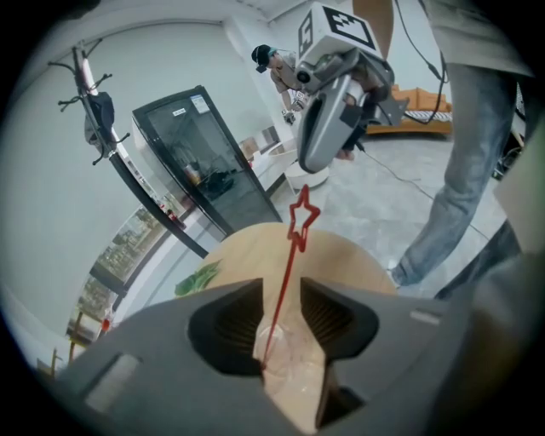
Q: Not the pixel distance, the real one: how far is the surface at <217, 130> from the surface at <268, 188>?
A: 0.923m
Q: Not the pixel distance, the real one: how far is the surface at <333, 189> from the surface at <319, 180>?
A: 0.156m
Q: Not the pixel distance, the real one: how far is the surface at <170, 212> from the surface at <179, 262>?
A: 0.360m
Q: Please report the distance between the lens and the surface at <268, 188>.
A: 1.433m
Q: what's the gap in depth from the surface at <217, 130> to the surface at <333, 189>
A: 0.537m
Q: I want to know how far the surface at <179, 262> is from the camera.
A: 0.743m
